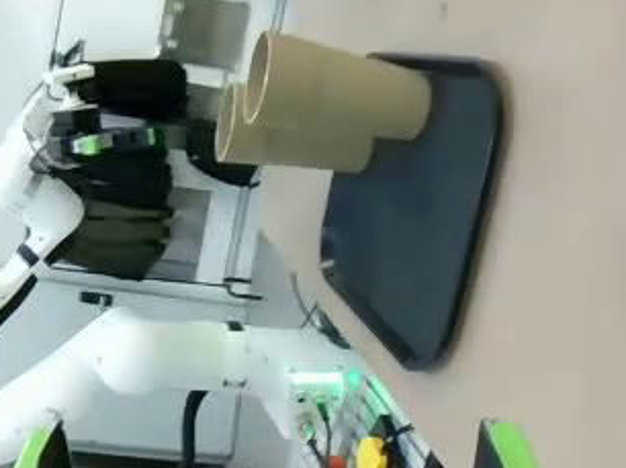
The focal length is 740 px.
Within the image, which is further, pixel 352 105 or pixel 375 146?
pixel 375 146

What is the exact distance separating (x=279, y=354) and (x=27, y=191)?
0.472m

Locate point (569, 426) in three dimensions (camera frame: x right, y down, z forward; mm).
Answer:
(158, 117, 426)

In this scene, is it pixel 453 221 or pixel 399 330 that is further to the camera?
pixel 399 330

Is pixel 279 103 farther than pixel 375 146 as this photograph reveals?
No

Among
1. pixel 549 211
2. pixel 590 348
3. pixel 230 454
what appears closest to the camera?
pixel 590 348

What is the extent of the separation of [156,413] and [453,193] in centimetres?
445.1

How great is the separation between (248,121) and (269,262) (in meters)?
3.738

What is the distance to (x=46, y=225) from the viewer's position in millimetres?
1144

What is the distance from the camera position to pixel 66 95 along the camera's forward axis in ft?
3.498

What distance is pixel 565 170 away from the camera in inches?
18.43

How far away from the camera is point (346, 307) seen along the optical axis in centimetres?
80.3

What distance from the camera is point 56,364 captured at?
1.030 meters

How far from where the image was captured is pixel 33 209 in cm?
113.2

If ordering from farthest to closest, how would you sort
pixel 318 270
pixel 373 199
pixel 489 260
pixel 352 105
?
pixel 318 270 → pixel 373 199 → pixel 352 105 → pixel 489 260

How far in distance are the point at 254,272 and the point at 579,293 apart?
420.4 centimetres

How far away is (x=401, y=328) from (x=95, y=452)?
4.624m

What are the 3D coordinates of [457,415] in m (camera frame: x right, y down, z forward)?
(0.113, 0.140, 0.557)

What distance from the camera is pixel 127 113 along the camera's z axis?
404.3 cm

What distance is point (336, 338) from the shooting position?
1136 mm

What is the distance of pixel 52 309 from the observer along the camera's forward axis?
430.3cm

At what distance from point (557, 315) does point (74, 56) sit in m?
3.957

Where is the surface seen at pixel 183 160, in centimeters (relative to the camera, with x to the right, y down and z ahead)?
(-79.1, -45.2, 448.3)
